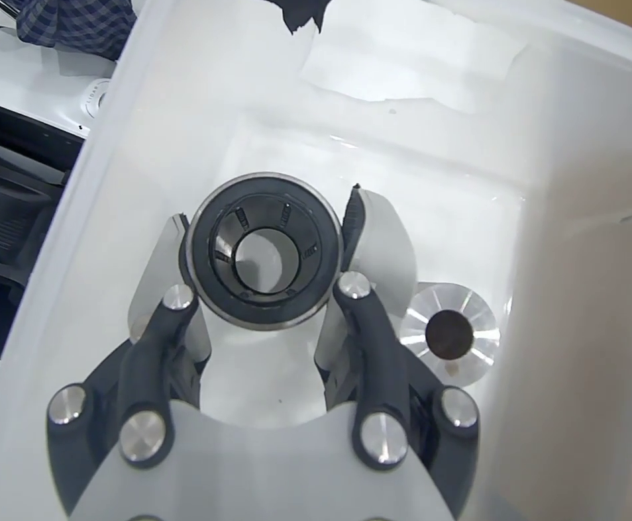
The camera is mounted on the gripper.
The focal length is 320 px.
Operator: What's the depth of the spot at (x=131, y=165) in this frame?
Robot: 9.2 cm.
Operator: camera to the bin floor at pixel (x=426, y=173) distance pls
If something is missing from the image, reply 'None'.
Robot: 17.9 cm.
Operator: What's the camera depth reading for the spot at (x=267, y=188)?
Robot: 10.7 cm.
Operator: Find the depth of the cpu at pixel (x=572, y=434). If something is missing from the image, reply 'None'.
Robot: None
